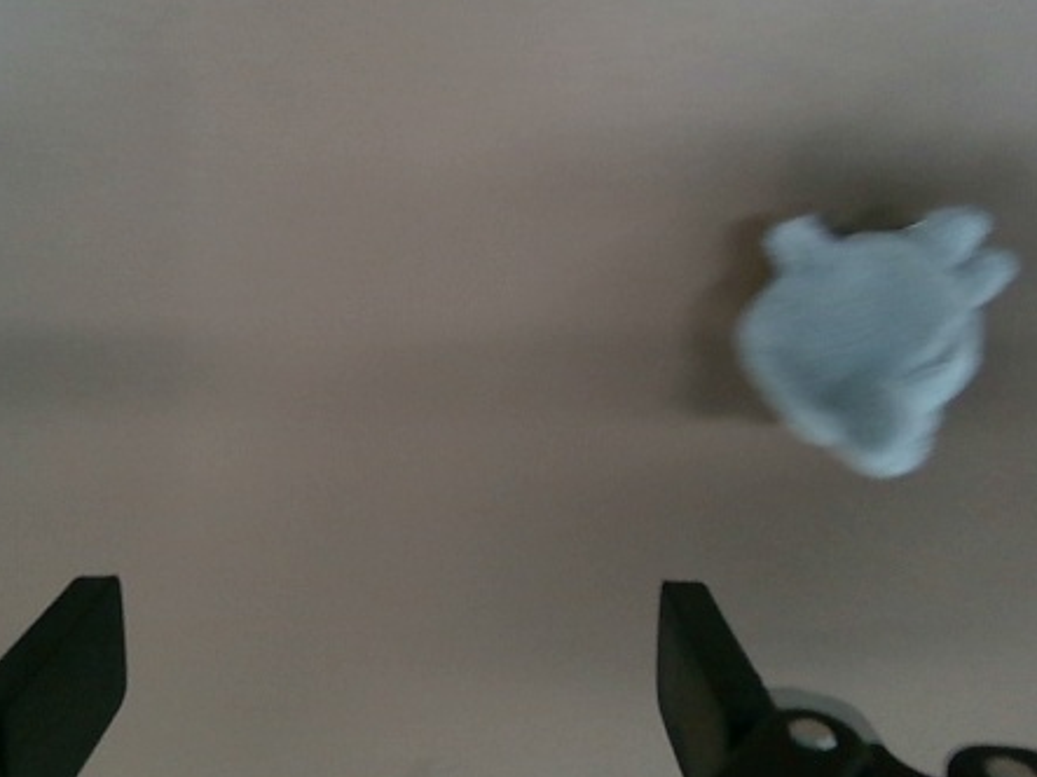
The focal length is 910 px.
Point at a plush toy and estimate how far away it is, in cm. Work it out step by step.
Position in the image: (857, 342)
Opposite edges: (816, 442), (901, 229)
Size in the image = √((901 − 816)² + (442 − 229)²) = 229 px
Actual size ≈ 9.5 cm
Depth = focal length × actual size / size in the image = 910 × 9.5 / 229 = 37.8 cm
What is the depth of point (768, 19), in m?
0.373
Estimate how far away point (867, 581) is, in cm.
44.3
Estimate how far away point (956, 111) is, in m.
0.392
